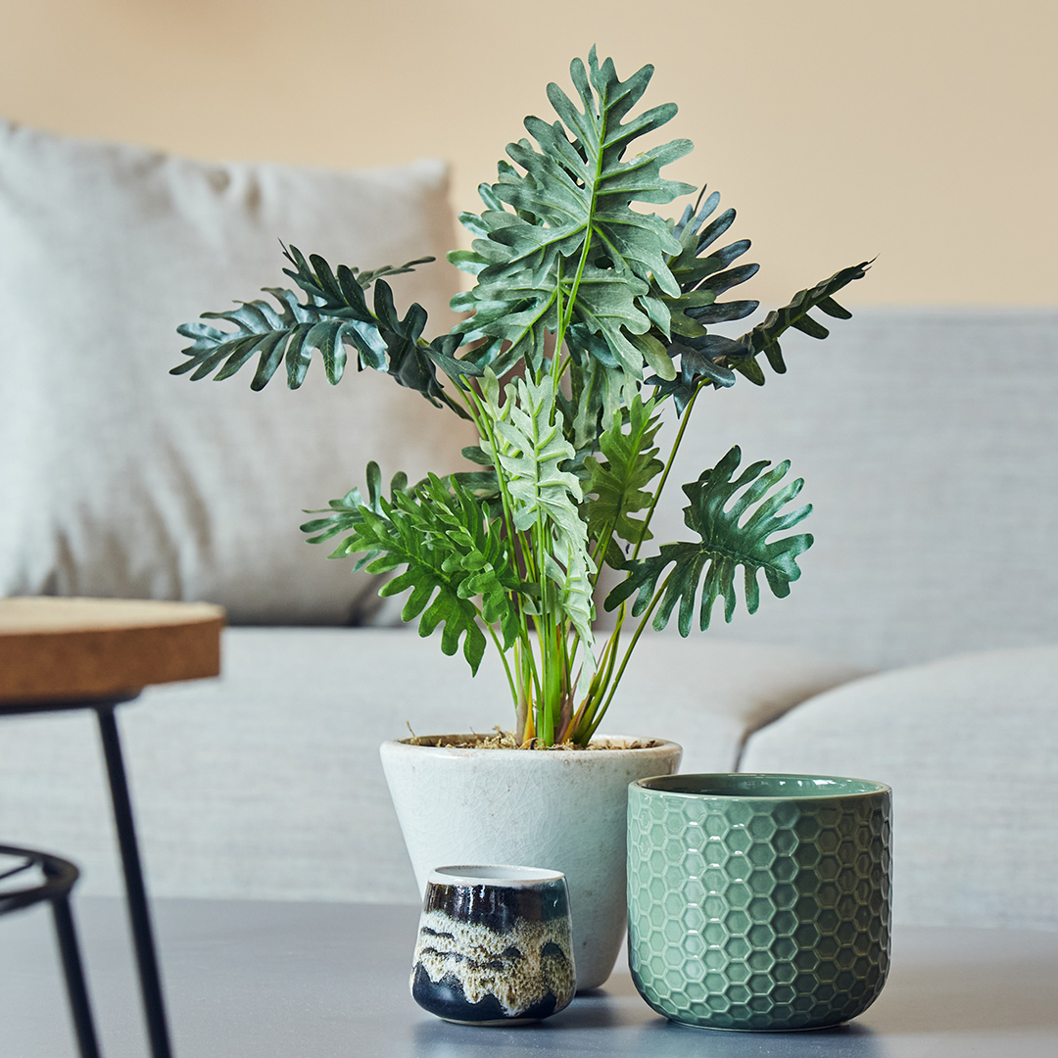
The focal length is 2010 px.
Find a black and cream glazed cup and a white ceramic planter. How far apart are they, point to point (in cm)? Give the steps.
Black and cream glazed cup: pixel (494, 946), depth ≈ 94.3 cm
White ceramic planter: pixel (529, 822), depth ≈ 99.5 cm
Gap across the image ≈ 5.3 cm
Depth gap = 99.5 - 94.3 = 5.2 cm
Total distance = √(gap across the image² + depth gap²) = √(5.3² + 5.2²) = 7.4 cm
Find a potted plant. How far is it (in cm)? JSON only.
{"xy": [548, 461], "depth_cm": 98.5}
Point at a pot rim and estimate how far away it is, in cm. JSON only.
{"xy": [536, 754], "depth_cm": 99.2}
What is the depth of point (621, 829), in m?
1.01
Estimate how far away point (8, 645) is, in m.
0.69
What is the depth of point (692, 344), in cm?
100.7
